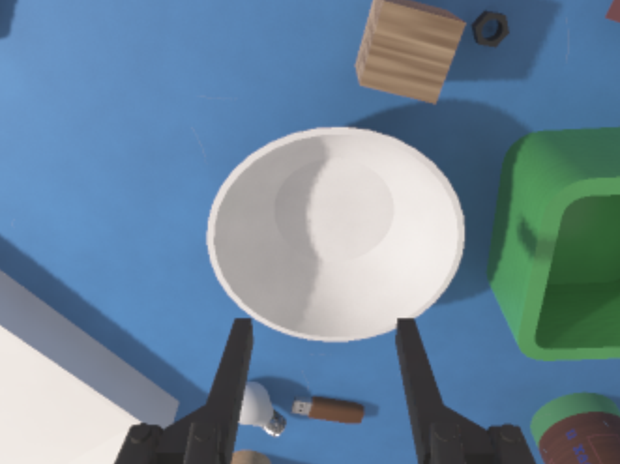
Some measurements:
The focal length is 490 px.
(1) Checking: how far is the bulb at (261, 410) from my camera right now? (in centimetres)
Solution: The camera is 30.8 centimetres from the bulb at (261, 410).
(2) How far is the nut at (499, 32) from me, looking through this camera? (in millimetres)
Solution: Its depth is about 202 millimetres.
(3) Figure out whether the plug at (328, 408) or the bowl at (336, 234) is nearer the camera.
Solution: The bowl is nearer.
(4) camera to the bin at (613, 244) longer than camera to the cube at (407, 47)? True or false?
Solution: True
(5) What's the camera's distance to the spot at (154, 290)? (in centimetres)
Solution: 28.7 centimetres, roughly.
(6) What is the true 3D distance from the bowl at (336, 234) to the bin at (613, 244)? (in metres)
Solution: approx 0.149 metres
